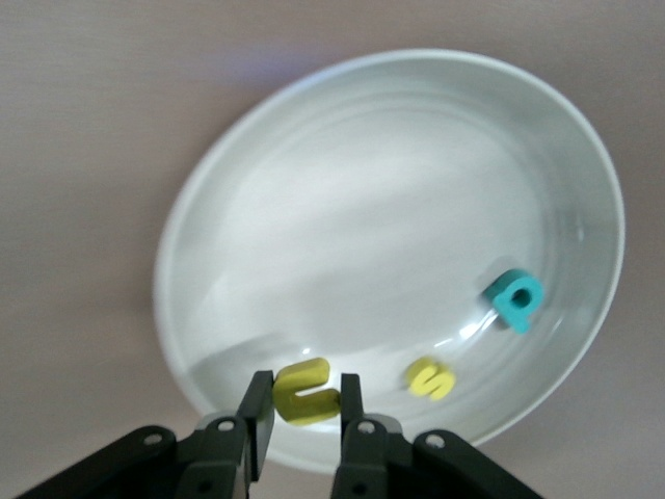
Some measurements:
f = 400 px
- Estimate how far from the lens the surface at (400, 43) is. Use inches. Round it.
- The surface at (400, 43) sits 6in from the camera.
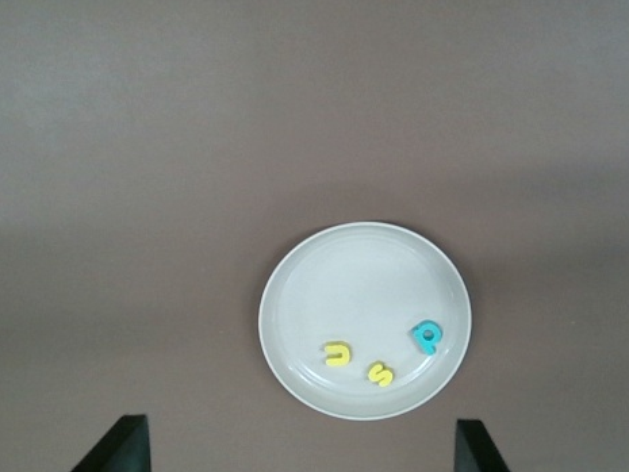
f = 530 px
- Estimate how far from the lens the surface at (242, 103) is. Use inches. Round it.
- The surface at (242, 103) sits 18in from the camera.
